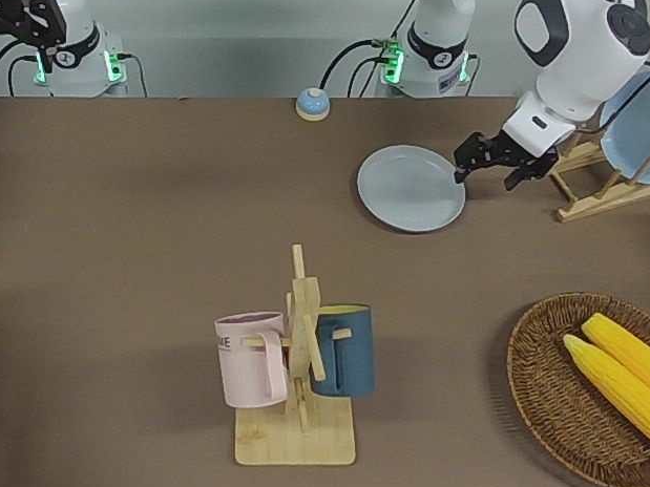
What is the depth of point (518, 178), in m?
1.038
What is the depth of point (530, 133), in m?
0.860
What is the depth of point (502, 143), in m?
0.954
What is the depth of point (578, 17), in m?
0.810
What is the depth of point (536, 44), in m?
0.852
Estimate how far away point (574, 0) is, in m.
0.821
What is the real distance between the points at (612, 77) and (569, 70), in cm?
5.0
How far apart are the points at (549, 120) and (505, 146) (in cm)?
10.0
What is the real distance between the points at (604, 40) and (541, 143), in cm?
14.7
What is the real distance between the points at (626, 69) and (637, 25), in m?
0.053
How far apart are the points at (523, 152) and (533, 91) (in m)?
0.097
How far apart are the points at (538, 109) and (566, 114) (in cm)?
3.6
